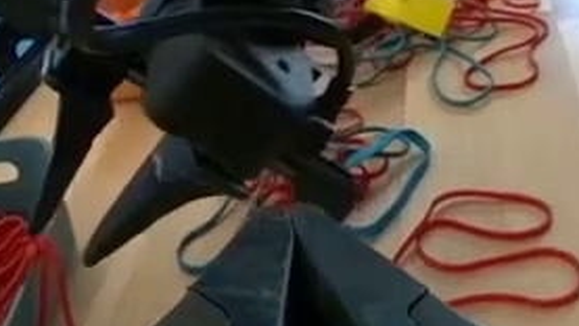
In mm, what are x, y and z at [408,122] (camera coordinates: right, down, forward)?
(66, -24, 390)

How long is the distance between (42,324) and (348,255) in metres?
0.255

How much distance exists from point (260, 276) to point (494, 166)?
0.945ft

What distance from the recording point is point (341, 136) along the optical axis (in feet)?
1.277

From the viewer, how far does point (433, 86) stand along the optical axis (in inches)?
16.20

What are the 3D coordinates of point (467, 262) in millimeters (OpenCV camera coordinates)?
(75, 42, 300)

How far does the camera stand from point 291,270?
83 mm

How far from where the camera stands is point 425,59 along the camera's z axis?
1.434 ft

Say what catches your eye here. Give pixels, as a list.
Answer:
- blue band [394, 168]

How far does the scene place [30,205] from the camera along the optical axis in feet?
1.150

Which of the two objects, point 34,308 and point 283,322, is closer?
point 283,322

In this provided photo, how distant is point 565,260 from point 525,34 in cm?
19.4

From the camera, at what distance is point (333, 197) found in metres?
0.282

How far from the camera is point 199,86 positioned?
0.210m

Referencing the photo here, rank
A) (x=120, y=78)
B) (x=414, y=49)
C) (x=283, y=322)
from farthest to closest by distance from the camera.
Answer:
(x=414, y=49) → (x=120, y=78) → (x=283, y=322)

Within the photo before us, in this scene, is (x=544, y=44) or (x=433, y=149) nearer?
(x=433, y=149)

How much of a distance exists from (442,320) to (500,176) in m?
0.282

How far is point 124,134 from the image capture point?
441 millimetres
